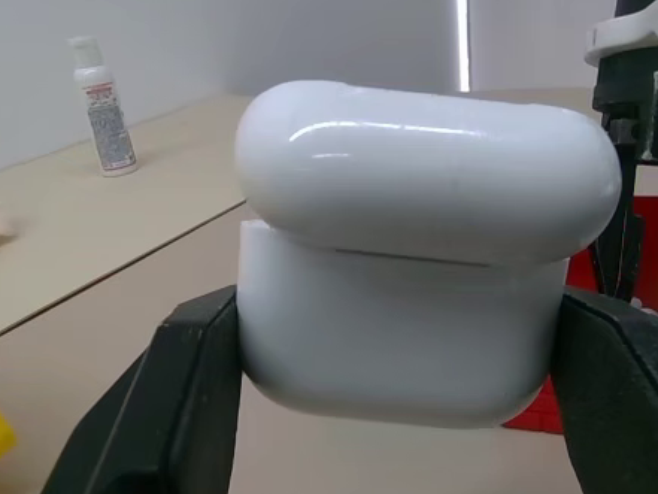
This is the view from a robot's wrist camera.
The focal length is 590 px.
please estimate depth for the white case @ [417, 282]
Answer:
8.4 centimetres
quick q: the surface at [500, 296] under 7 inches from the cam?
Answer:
yes
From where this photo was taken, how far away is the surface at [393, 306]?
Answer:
8.5 centimetres
